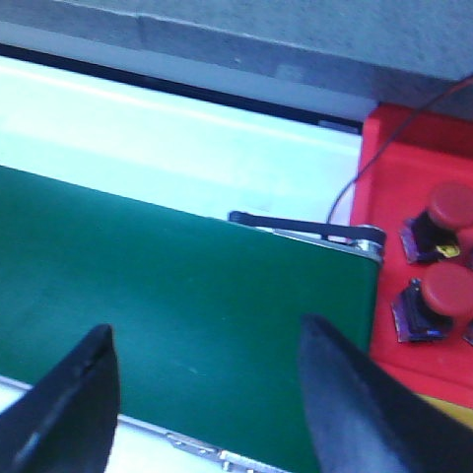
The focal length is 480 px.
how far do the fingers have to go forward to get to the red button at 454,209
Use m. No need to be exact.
0.24 metres
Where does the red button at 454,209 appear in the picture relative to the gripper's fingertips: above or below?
above
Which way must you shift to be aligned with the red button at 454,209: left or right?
right
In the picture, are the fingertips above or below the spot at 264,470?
above
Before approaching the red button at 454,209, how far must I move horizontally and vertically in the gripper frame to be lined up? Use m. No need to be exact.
right by 0.18 metres / down by 0.04 metres
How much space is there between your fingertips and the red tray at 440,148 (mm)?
422 millimetres
